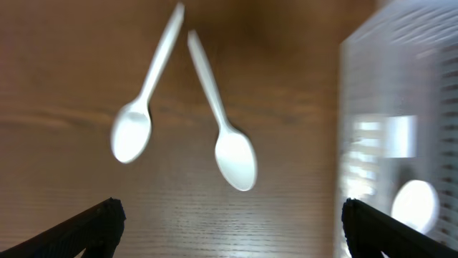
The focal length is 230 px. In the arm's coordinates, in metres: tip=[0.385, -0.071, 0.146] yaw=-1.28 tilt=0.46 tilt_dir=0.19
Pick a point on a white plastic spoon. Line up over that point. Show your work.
White plastic spoon: pixel (234, 151)
Where the gripper would land: (223, 161)
Error right in the image ≈ 0.011 m
Error up in the image ≈ 0.009 m
Image right, in the arm's axes = (cos(yaw), sin(yaw)) = (cos(-1.28), sin(-1.28)) = (0.287, -0.958)
Image up, in the arm's axes = (-sin(yaw), cos(yaw)) = (0.958, 0.287)
Move = error right · image right + error up · image up = 0.011 · (0.287, -0.958) + 0.009 · (0.958, 0.287) = (0.012, -0.008) m
Target = tip + move = (0.385, -0.071) + (0.012, -0.008) = (0.397, -0.079) m
Length of the move = √(0.012² + (-0.008)²) = 0.014 m
Lined up before moving (within 0.02 m)? 0.014 < 0.02, so yes
